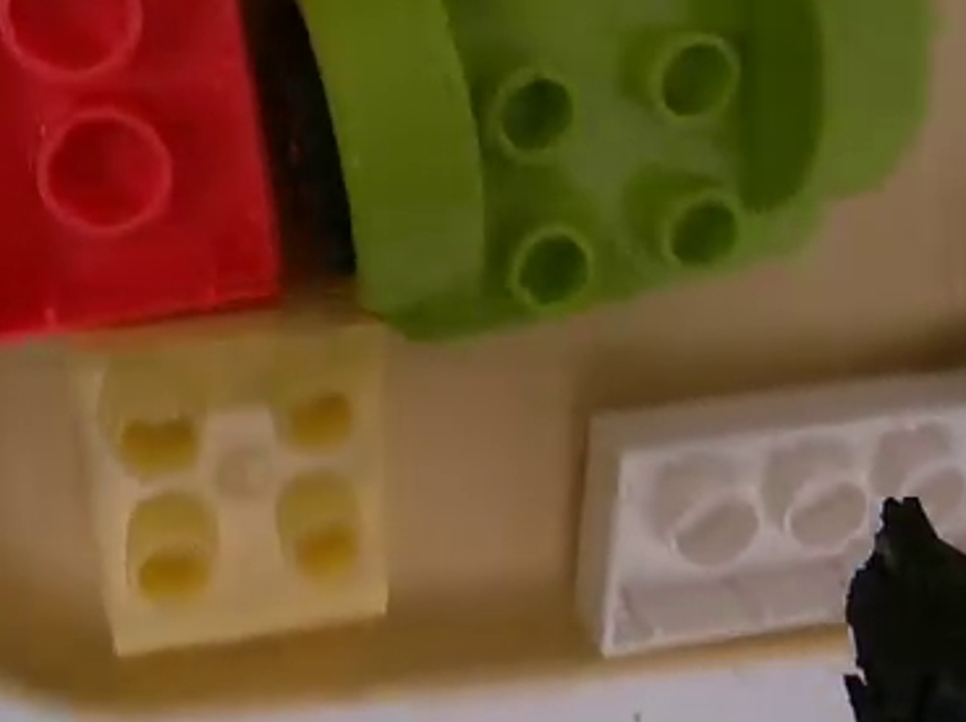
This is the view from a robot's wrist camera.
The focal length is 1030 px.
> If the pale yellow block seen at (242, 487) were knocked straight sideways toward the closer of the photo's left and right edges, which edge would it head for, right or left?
left
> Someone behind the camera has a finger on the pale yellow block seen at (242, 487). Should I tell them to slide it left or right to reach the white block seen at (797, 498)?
right
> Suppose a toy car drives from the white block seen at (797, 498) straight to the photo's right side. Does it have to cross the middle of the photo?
no
